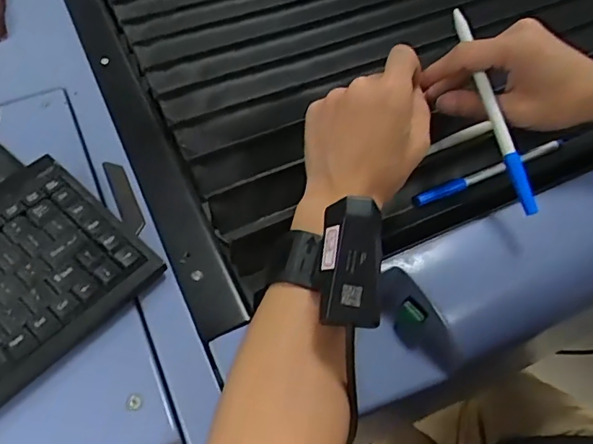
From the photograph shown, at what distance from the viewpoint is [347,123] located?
0.356 m

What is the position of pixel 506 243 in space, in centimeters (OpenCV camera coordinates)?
(16.9, 1.8, 41.9)

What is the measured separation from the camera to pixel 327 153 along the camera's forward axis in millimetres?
365

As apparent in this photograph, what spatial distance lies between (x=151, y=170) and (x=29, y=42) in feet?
0.808

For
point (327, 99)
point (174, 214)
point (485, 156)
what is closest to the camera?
point (327, 99)

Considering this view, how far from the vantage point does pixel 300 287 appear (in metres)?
0.317

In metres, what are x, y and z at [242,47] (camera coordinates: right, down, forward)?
(-0.056, -0.180, 0.537)

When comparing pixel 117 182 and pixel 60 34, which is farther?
pixel 60 34

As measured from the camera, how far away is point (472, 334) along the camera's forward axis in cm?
43.4

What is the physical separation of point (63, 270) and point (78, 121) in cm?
18.4

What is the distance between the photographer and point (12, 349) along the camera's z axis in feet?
1.072

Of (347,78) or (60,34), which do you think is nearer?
(347,78)

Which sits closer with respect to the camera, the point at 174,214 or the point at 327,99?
the point at 327,99

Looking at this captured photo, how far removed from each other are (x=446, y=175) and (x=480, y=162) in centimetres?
3.5

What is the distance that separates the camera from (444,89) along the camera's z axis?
41.4cm

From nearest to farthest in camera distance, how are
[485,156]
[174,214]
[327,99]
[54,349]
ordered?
[54,349]
[327,99]
[174,214]
[485,156]

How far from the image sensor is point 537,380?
0.540 metres

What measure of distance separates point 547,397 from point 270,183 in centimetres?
36.5

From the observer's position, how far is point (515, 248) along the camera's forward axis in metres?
0.421

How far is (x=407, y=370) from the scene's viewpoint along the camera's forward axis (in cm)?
37.8

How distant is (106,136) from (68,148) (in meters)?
0.034

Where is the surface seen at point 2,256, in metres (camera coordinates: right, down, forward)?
(-0.205, 0.024, 0.362)

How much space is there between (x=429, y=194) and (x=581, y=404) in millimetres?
289
